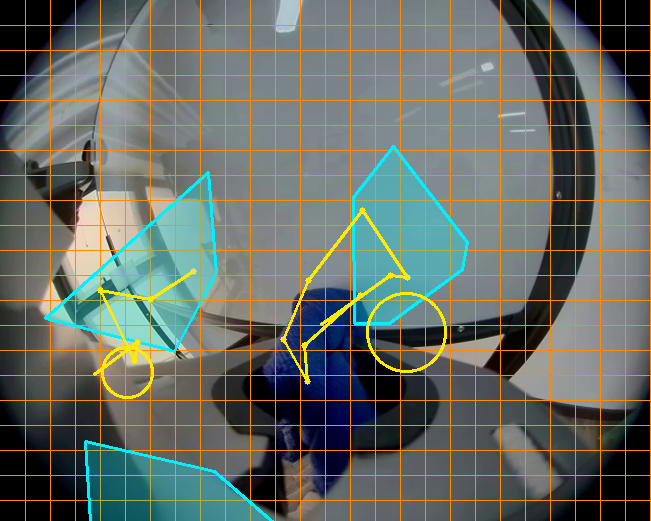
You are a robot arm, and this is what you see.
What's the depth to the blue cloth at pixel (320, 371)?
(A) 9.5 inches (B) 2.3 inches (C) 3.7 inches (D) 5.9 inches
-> B
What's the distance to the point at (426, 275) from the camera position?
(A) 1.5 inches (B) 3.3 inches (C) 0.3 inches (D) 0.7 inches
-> B
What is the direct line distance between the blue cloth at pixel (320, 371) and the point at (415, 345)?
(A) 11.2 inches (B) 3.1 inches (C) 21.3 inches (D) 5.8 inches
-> B
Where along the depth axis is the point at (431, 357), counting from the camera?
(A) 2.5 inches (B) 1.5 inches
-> A
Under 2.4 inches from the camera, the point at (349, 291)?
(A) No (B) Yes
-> A
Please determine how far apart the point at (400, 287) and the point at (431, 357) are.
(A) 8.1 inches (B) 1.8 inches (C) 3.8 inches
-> B
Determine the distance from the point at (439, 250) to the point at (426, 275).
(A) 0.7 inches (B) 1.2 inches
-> A
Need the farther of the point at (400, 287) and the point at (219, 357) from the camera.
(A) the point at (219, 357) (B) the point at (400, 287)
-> B
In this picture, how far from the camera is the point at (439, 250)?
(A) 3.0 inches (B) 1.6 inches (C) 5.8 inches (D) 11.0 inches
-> A
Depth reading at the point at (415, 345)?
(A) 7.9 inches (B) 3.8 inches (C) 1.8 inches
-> B
